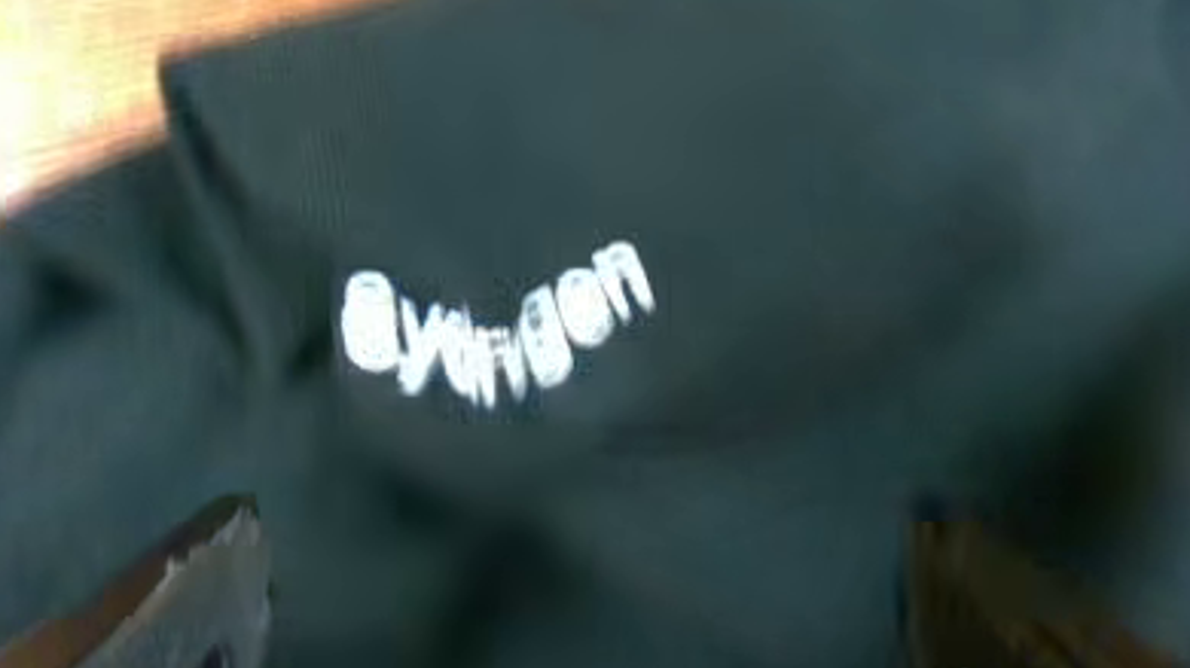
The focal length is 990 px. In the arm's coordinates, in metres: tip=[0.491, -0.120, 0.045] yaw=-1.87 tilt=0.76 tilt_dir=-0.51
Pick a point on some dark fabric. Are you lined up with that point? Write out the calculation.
Dark fabric: at (1063, 147)
Spot straight below the gripper: (517, 523)
Error right in the image ~ 0.096 m
Error up in the image ~ 0.064 m
Image right, in the arm's axes = (cos(yaw), sin(yaw)) = (cos(-1.87), sin(-1.87)) = (-0.295, -0.956)
Image up, in the arm's axes = (-sin(yaw), cos(yaw)) = (0.956, -0.295)
Move = error right * image right + error up * image up = 0.096 * (-0.295, -0.956) + 0.064 * (0.956, -0.295) = (0.033, -0.111) m
Target = tip + move = (0.491, -0.120) + (0.033, -0.111) = (0.524, -0.231) m
Length of the move = sqrt(0.033**2 + (-0.111)**2) = 0.116 m
Lined up (within 0.02 m)? 0.116 >= 0.02, so no
